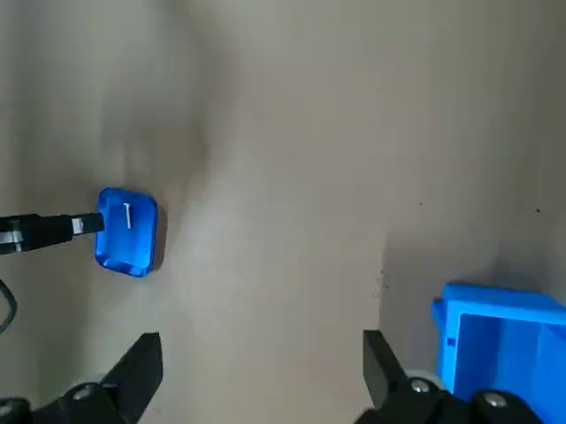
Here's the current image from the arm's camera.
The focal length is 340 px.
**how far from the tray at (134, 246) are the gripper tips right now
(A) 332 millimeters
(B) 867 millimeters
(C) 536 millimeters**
A

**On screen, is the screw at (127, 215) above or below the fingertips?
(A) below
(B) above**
B

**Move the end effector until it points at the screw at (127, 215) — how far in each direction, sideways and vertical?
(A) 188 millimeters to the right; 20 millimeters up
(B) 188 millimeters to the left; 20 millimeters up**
B

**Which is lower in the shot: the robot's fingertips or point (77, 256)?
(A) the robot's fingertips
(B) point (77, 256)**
A

